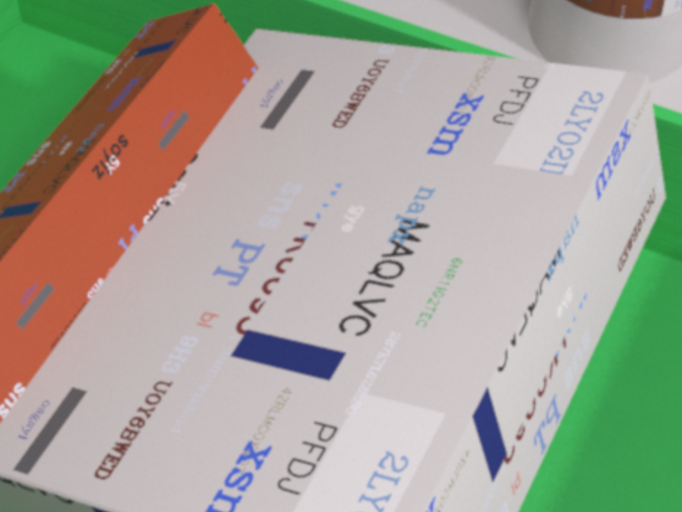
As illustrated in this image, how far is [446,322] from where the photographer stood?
0.439 meters

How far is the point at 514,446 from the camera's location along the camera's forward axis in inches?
17.48

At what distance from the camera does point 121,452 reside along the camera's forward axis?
1.428 ft

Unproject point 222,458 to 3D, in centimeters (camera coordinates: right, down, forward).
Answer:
(-3.4, 5.8, 42.4)

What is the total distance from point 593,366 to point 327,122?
139 mm

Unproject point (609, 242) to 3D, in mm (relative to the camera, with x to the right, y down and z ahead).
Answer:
(89, -4, 488)

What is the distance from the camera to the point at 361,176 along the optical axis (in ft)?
1.619

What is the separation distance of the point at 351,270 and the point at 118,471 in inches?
3.77

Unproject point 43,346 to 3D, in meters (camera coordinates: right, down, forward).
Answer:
(-0.095, 0.029, 0.470)

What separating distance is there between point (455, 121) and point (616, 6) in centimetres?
15.4

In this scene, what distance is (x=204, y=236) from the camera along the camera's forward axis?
0.492 metres

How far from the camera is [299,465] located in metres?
0.415

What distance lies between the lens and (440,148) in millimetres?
493

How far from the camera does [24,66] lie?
660 mm

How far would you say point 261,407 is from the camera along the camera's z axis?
43.4 cm
